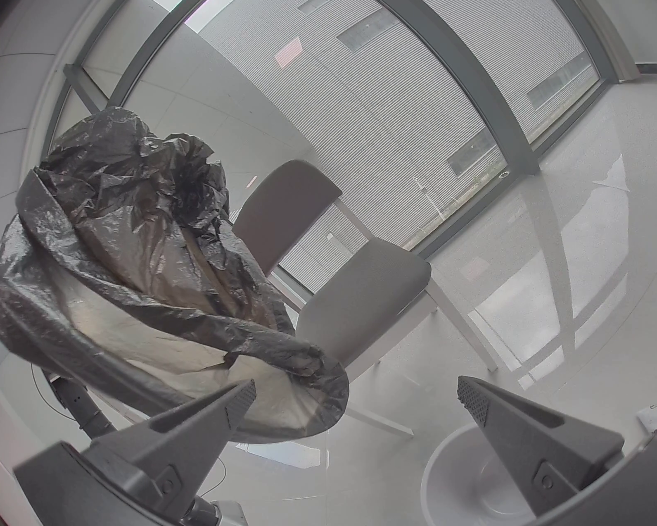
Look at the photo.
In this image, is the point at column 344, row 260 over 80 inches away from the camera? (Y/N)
N
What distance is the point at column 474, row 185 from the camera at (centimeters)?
100.9 centimeters from the camera.
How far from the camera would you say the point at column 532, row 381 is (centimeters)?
The depth is 35.0 centimeters.
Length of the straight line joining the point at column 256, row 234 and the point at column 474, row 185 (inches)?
Just about 45.6 inches.
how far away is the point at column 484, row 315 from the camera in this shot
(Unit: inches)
The depth is 24.1 inches.
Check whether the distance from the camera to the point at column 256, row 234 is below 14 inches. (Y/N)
N
